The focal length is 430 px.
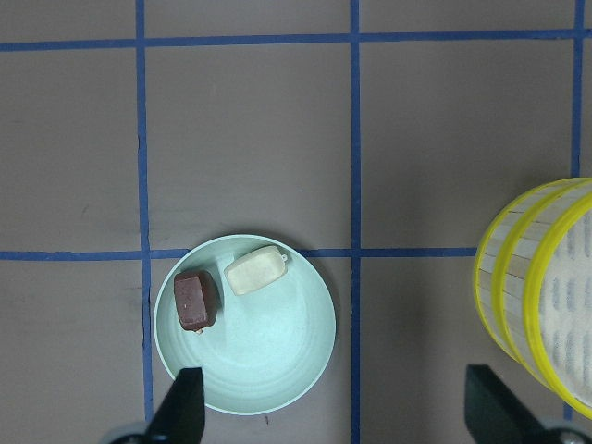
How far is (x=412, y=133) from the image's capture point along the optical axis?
1.534 feet

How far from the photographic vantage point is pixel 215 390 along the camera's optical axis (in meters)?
0.47

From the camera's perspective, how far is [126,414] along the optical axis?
52.5 centimetres

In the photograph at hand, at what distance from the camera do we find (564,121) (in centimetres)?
45.9

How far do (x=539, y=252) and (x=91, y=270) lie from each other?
0.47 metres

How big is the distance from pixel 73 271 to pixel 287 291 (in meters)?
0.25

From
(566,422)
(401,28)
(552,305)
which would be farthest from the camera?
(566,422)

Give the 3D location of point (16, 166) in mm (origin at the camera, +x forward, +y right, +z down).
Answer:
(488, -325, -63)

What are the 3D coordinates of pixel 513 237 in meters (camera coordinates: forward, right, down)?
(0.400, 0.194, 0.014)

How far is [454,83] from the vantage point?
1.504 ft

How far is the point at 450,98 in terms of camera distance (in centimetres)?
46.1

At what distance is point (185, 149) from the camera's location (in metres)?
0.48

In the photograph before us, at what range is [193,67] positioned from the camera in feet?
1.53

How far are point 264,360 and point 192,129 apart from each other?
0.886ft

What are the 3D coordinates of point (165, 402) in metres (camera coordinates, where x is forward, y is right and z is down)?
(0.128, -0.041, 0.053)

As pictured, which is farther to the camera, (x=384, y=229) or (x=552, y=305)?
(x=384, y=229)

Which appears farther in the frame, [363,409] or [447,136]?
[363,409]

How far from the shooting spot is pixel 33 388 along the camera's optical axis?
52.5cm

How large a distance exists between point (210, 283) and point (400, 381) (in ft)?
0.81

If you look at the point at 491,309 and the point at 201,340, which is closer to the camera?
the point at 491,309

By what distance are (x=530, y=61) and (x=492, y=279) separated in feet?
0.77

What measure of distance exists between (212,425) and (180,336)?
0.415 feet

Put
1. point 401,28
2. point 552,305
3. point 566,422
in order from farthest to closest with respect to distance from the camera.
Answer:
point 566,422, point 401,28, point 552,305
